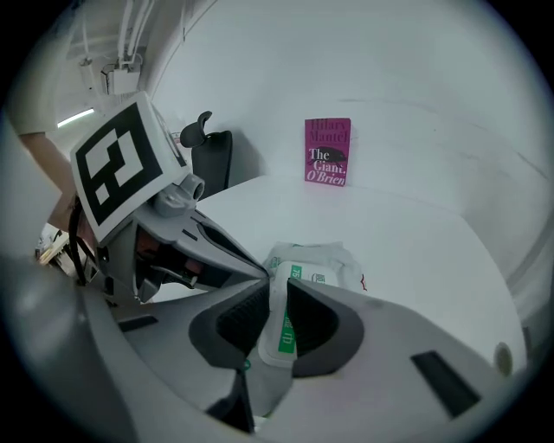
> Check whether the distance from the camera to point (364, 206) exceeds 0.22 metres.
Yes
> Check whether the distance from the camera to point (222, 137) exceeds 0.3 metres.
Yes
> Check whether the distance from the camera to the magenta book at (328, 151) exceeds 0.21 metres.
Yes
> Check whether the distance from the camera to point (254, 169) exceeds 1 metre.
No
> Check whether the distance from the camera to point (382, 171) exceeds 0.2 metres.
Yes
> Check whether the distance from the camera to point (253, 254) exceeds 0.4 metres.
No
